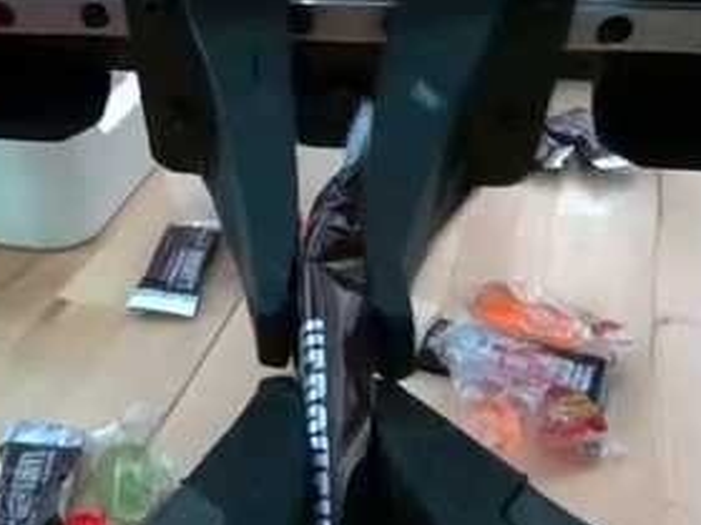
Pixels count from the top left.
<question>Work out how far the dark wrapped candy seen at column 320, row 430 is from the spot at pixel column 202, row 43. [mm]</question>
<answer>70</answer>
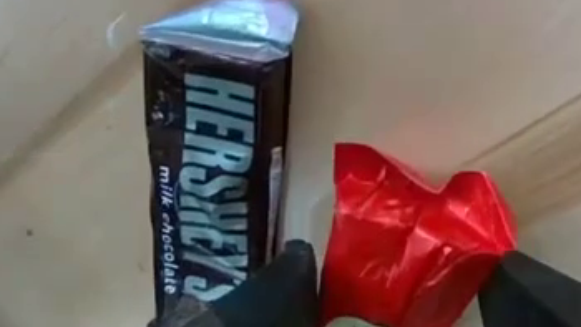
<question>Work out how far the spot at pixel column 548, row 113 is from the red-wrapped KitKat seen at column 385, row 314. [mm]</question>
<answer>46</answer>
